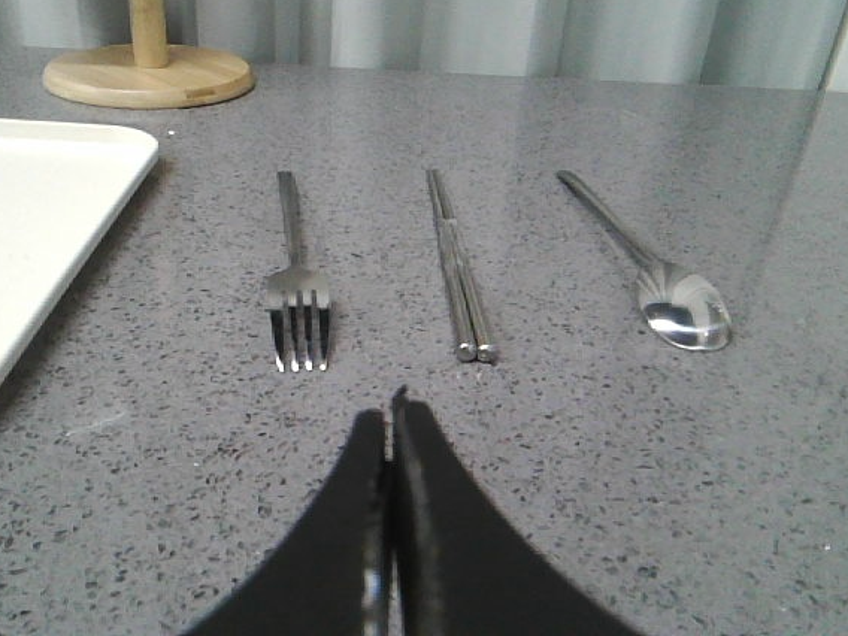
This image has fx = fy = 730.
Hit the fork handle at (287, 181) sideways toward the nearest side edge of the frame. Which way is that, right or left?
left
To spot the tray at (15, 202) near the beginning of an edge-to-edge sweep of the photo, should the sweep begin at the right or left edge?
left
